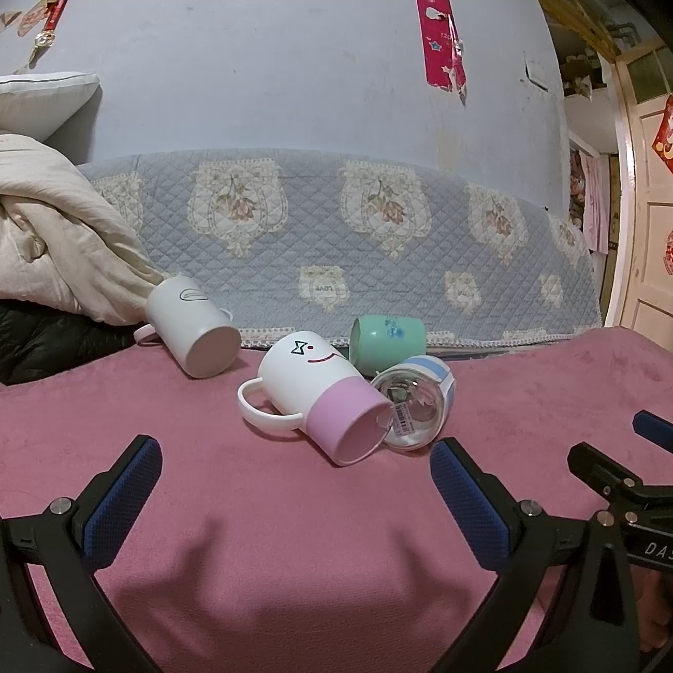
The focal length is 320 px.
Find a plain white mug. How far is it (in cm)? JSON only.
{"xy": [198, 333], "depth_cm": 32.0}
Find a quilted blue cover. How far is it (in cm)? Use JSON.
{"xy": [296, 239], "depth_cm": 57.0}
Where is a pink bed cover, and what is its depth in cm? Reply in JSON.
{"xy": [262, 557], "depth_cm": 14.9}
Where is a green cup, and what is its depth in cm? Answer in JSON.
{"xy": [382, 342], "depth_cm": 39.0}
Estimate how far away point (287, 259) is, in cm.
57.0
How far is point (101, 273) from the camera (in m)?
0.356
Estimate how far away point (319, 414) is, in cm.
23.2
